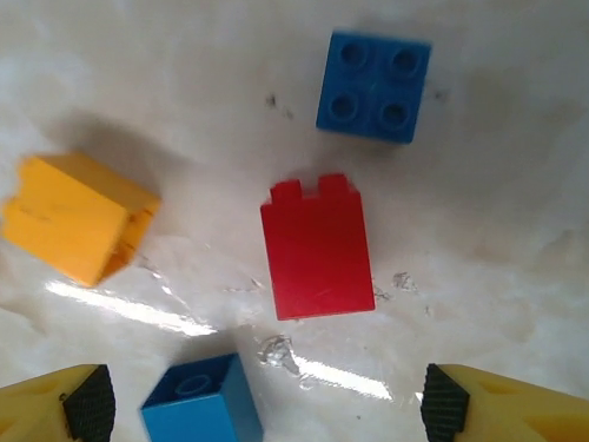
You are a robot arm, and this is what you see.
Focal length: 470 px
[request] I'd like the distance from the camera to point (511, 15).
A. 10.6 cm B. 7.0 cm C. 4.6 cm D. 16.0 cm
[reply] D.
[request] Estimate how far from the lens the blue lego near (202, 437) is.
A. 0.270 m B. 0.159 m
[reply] B.
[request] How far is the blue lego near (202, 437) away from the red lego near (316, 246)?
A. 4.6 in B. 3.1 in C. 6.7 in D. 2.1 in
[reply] B.
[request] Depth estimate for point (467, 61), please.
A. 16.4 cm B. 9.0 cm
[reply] A.
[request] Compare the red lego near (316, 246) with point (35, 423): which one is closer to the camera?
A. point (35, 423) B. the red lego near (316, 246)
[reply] A.
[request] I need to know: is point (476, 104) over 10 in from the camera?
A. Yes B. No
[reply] B.
